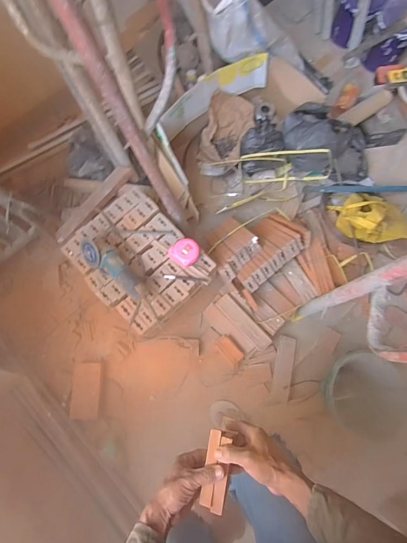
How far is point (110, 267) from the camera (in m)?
0.98
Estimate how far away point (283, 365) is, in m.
1.17
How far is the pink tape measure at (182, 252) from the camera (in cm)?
105.1
